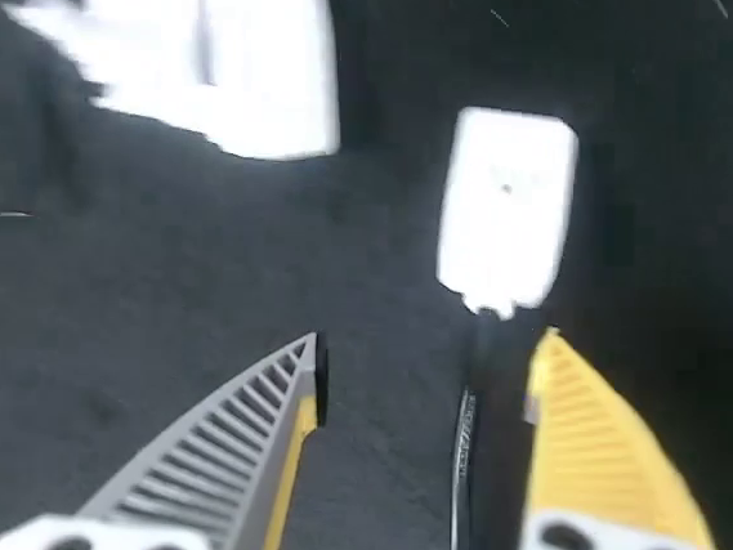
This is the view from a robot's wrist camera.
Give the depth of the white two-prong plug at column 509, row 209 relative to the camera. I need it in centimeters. About 16.2 cm
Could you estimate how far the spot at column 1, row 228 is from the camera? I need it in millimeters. About 199 mm
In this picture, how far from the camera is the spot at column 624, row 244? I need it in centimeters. About 16.8 cm
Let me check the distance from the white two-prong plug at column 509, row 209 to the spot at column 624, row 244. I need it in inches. About 1.4 in
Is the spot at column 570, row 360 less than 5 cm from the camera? No
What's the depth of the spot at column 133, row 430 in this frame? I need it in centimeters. About 20.5 cm
